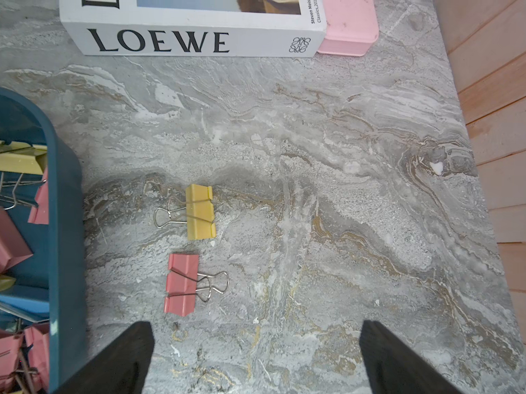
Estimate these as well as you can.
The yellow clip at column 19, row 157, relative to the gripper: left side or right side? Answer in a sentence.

To line up with the yellow clip at column 19, row 157, the gripper must shift left.

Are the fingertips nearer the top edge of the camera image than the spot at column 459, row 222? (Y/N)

N.

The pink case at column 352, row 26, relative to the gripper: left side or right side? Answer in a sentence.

To line up with the pink case at column 352, row 26, the gripper must shift right.

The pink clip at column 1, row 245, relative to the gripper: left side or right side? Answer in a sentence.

To line up with the pink clip at column 1, row 245, the gripper must shift left.

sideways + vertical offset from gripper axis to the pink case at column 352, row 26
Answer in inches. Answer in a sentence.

To line the gripper up with the pink case at column 352, row 26 in its own frame, it should move 4.6 in right and 5.7 in up.

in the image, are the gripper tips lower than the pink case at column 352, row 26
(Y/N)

Y.

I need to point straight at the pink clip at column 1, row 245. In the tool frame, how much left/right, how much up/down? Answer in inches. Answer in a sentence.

To center the pink clip at column 1, row 245 on the tool axis, the gripper moves 8.5 in left and 1.1 in down.

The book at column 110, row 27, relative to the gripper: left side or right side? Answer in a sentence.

To line up with the book at column 110, row 27, the gripper must shift left.

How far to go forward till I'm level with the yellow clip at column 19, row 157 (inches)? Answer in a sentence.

The approach depth from the fingertips to the yellow clip at column 19, row 157 is about 5.2 in.

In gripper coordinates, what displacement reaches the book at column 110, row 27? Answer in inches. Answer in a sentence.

Using the gripper's own axes, the move from the fingertips to the book at column 110, row 27 is 5.8 in left, 5.1 in up and 8.2 in forward.

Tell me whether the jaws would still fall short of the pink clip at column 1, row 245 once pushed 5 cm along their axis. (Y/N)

Y

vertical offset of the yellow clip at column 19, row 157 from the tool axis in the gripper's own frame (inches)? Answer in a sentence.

The gripper's vertical error to the yellow clip at column 19, row 157, expressed in its own frame, is 1.2 in up.

